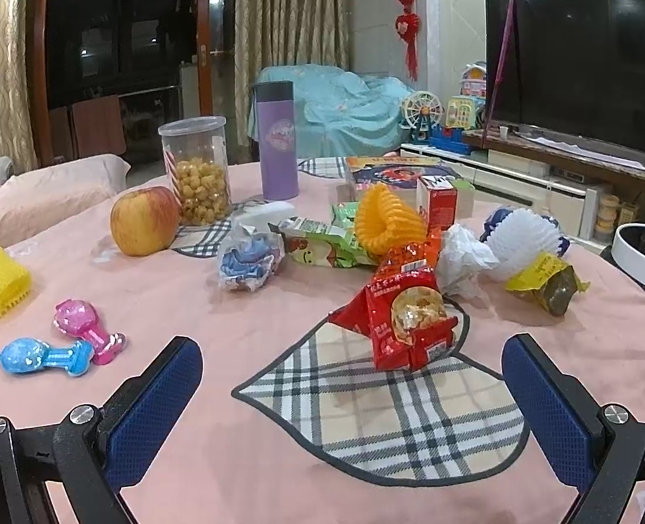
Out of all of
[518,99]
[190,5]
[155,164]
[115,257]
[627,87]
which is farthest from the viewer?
[155,164]

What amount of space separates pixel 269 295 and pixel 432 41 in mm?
2251

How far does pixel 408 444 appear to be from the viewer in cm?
18.7

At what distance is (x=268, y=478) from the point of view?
0.566ft

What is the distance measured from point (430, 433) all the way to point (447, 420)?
0.049ft

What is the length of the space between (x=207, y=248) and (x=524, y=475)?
0.391 meters

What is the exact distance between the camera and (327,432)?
202 mm

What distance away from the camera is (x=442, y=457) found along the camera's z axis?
17.7cm

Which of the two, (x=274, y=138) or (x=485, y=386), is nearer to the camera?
(x=485, y=386)

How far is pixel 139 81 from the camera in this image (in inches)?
116.08

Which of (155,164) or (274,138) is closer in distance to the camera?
(274,138)

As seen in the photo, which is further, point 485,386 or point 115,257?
point 115,257

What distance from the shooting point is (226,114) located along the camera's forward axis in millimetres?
2621

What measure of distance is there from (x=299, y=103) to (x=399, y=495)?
2.260 metres

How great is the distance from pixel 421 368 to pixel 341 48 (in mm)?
3068

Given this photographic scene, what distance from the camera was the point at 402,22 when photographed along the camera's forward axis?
1.968 meters

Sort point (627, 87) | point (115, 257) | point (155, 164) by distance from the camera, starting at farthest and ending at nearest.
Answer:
point (155, 164)
point (627, 87)
point (115, 257)

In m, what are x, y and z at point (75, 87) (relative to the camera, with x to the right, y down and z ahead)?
(-2.426, -1.593, 2.607)

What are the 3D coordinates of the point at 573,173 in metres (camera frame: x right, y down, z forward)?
(1.124, -0.382, 1.316)

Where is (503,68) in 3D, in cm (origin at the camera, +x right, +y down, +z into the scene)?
(89.5, -95.8, 146.4)

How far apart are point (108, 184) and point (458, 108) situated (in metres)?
1.876

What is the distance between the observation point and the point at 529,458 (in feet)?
0.535

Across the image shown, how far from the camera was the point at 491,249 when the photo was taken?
0.323m
